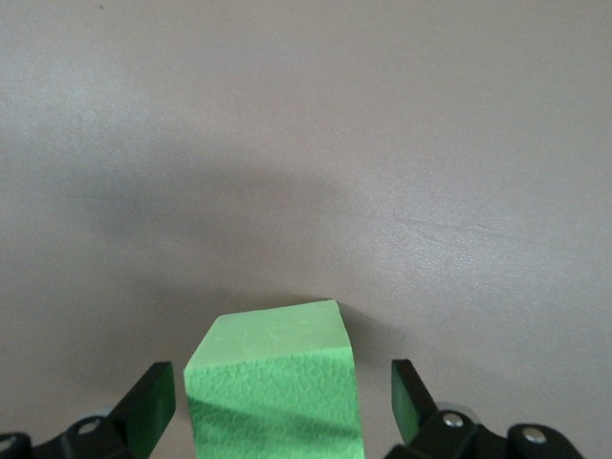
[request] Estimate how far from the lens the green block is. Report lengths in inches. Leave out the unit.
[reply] 5.0
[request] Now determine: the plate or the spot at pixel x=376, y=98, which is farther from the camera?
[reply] not in frame
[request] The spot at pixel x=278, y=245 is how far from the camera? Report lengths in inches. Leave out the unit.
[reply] 7.4
